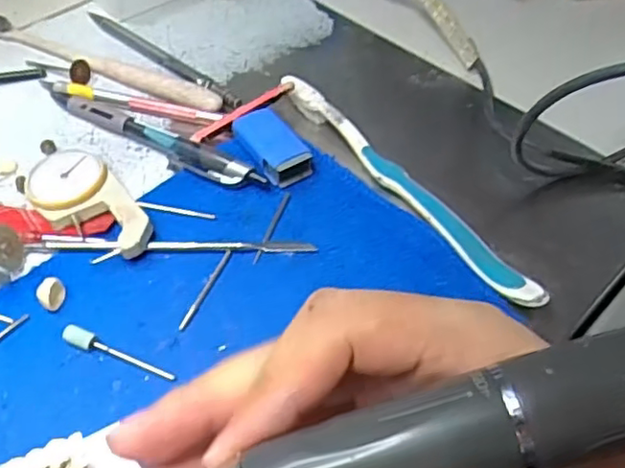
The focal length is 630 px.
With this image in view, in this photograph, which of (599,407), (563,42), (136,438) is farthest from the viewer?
(563,42)

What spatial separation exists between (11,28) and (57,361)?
0.807 feet

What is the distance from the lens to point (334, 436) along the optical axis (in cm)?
14.5

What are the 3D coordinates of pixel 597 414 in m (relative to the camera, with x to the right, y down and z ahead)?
(0.062, 0.039, 0.136)

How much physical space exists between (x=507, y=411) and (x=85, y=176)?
0.764 feet

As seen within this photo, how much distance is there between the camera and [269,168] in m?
0.306

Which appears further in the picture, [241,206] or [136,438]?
[241,206]

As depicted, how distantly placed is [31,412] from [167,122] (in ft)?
0.559

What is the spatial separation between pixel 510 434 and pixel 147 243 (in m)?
0.190

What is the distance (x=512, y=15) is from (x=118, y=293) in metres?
0.318

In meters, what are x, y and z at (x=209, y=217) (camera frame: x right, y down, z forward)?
(-0.049, -0.008, 0.299)

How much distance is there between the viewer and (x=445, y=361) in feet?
0.520

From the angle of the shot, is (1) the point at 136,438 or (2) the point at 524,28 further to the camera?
(2) the point at 524,28

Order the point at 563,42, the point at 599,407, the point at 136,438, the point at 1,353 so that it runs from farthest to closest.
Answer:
the point at 563,42 > the point at 1,353 > the point at 136,438 > the point at 599,407

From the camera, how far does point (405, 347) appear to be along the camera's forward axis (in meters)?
0.156

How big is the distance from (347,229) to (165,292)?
88 millimetres

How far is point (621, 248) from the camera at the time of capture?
0.968 ft

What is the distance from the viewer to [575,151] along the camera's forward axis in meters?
0.330

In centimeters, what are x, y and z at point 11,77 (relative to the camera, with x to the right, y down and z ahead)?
(-17.8, -9.3, 37.1)

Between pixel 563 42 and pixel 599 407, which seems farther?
pixel 563 42

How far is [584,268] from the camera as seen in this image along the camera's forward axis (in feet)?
0.933

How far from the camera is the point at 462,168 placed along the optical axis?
0.327 metres

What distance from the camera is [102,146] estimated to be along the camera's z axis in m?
0.335
